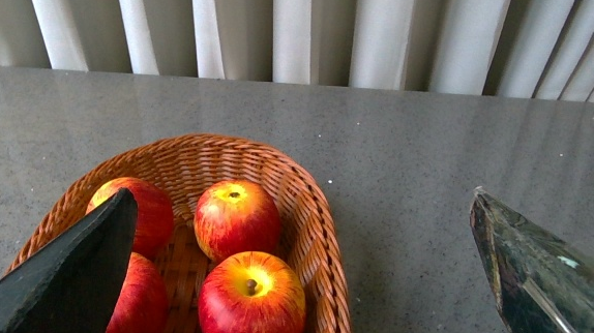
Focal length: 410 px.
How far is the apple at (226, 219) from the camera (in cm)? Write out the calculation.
Physical size ~ 7.0 cm
Opposite edges: (193, 226), (278, 210)
Apparent size = sqrt((278 - 193)**2 + (226 - 210)**2) = 86 px
Depth = focal length * physical size / apparent size = 410 * 7.0 / 86 = 33.4 cm
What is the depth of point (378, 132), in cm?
56.4
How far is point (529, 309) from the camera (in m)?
0.078
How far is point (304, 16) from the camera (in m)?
0.608
